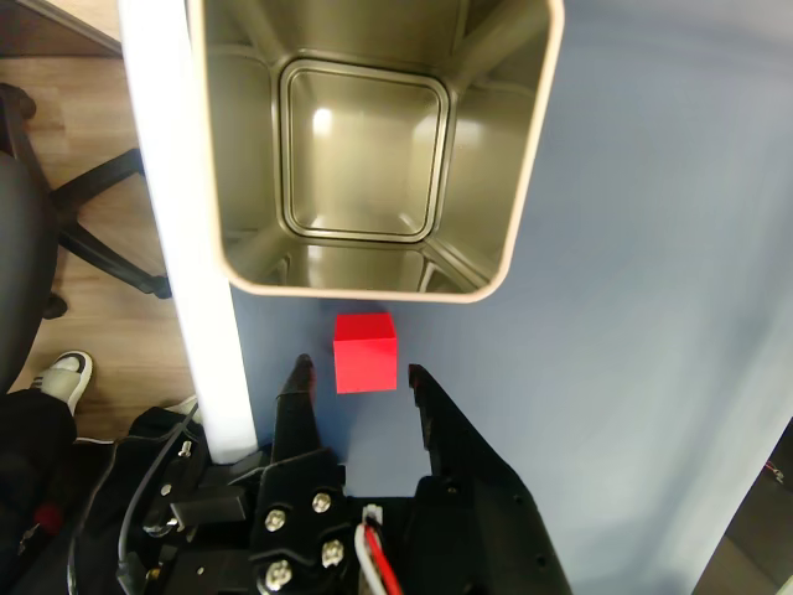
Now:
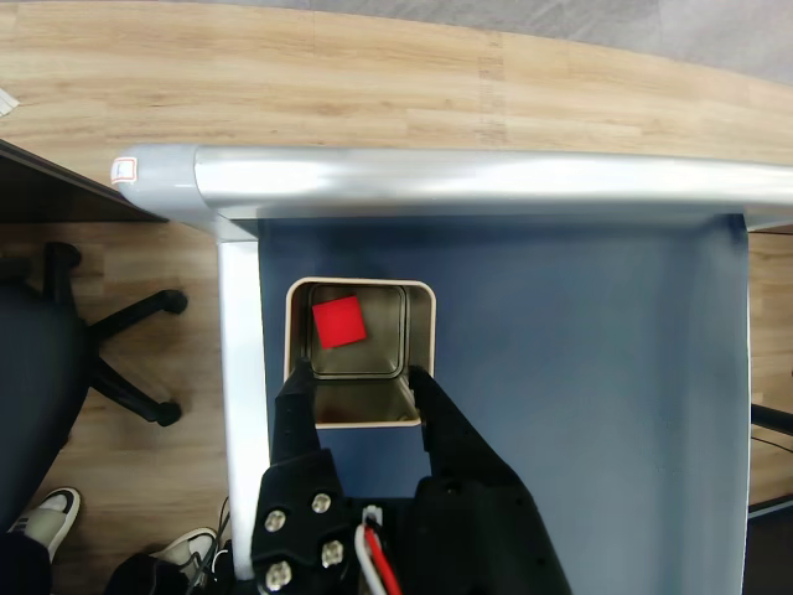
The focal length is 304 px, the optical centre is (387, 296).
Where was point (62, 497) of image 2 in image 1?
[74, 359]
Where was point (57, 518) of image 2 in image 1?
[72, 377]
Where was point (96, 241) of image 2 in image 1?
[48, 83]
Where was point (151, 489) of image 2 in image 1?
[159, 355]
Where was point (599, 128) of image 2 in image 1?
out of view
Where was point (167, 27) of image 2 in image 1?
out of view
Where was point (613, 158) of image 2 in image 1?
out of view
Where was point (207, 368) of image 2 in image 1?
hidden
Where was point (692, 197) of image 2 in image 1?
out of view
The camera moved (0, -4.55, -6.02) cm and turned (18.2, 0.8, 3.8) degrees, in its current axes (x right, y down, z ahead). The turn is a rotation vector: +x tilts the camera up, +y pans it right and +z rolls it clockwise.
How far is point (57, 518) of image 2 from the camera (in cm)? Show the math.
In image 1: (72, 377)
Lens distortion: too large to triangulate
Depth by eye ≈ 71.9 cm
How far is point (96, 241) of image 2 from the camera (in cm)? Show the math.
In image 1: (48, 83)
Lens distortion: too large to triangulate
Depth by eye ≈ 75.9 cm
